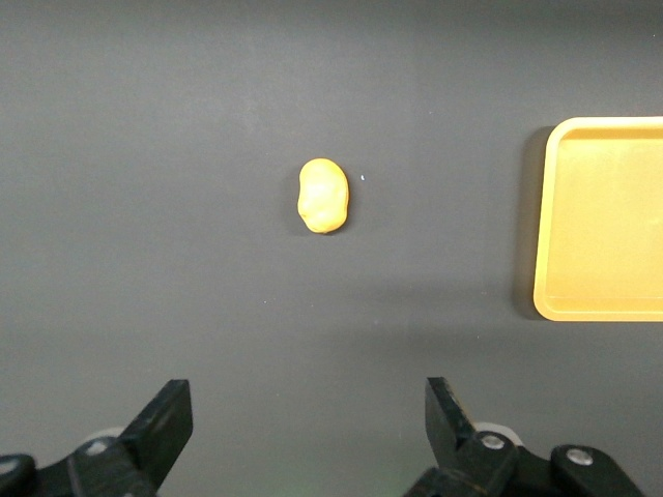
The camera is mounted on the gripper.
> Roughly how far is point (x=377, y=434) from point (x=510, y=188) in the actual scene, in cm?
around 40.6 cm
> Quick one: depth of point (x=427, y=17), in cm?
around 50.0 cm
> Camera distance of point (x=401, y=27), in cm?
around 50.3 cm
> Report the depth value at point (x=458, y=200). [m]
around 0.541 m
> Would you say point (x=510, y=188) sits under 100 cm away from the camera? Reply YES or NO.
YES
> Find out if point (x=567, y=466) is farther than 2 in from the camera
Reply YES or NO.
YES
